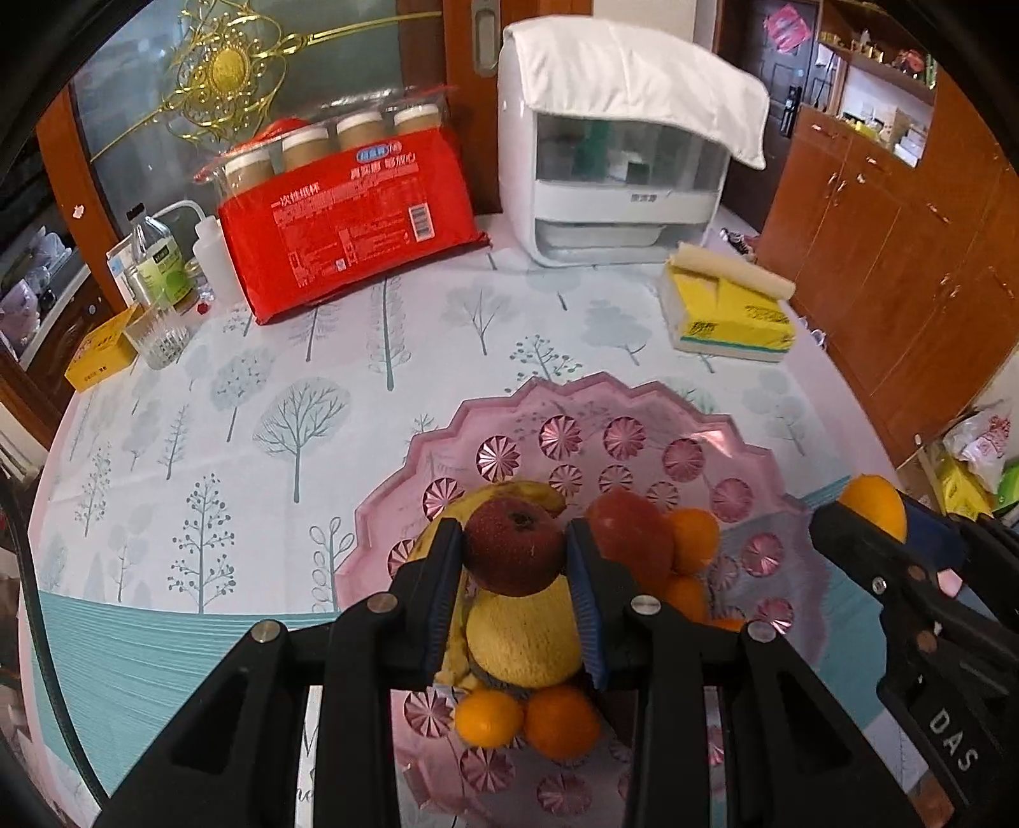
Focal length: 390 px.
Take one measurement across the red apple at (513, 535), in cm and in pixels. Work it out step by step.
Real size ≈ 3.3 cm
Opposite edges: (512, 494), (516, 596)
Apparent size = sqrt((516 - 512)^2 + (596 - 494)^2) = 102 px
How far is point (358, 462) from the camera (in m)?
0.290
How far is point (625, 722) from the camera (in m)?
0.149
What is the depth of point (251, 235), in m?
0.308
